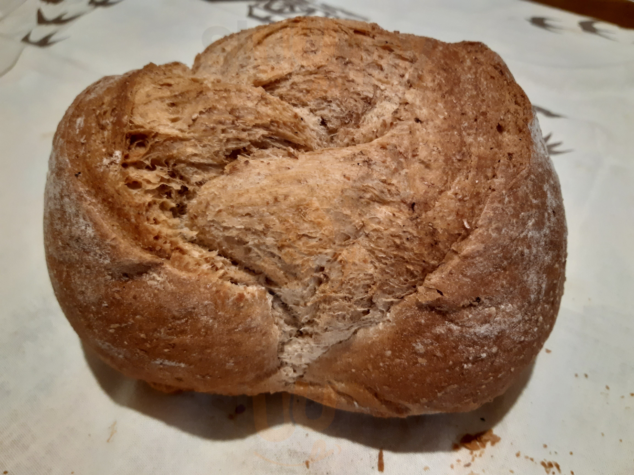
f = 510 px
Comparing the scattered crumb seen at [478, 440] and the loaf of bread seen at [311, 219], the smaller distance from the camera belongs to the loaf of bread.
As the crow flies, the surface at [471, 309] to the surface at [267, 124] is 100 millimeters.
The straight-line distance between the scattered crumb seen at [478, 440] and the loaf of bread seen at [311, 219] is 125 millimeters.
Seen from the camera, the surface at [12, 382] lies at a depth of 223 millimeters.
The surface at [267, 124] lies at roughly 192 millimeters from the camera.
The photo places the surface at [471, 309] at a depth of 182 millimeters.
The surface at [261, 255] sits 188 millimeters from the camera.
